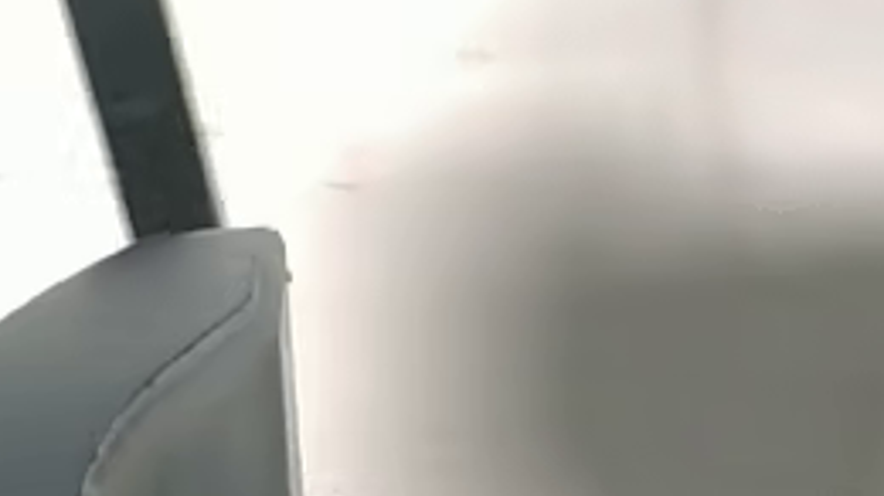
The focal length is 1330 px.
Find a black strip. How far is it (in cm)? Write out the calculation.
Position in the image: (127, 56)
Opposite edges: (78, 47), (167, 25)
Span in the image = √((167 - 78)² + (47 - 25)²) = 92 px
Actual span ≈ 1.7 cm
Depth = focal length × actual span / span in the image = 1330 × 1.7 / 92 = 24.6 cm
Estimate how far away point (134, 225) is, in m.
0.260
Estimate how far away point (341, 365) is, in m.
0.264
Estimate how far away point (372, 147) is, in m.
0.242
